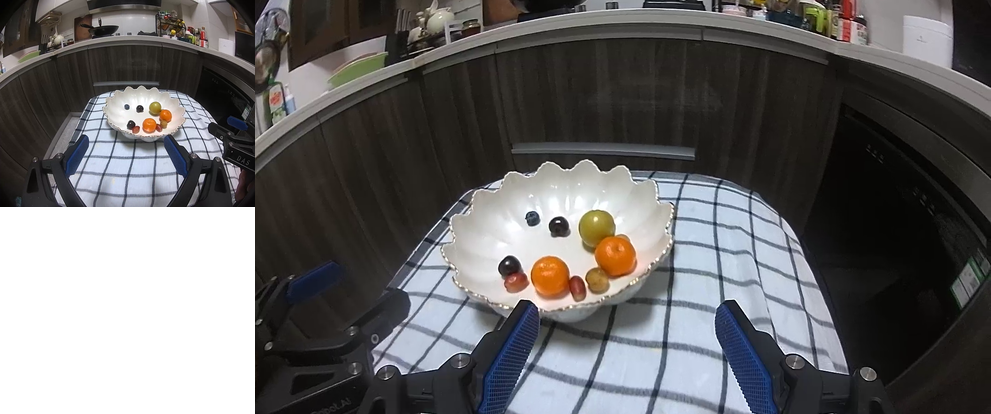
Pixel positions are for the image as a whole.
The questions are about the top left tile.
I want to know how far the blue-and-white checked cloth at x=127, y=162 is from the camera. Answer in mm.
230

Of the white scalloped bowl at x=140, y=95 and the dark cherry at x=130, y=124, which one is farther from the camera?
white scalloped bowl

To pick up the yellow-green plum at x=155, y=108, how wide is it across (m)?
0.047

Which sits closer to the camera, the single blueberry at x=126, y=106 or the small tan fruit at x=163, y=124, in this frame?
small tan fruit

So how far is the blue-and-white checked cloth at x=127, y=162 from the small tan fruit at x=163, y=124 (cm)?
16.9

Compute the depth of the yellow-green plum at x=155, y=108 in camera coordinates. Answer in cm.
35.4

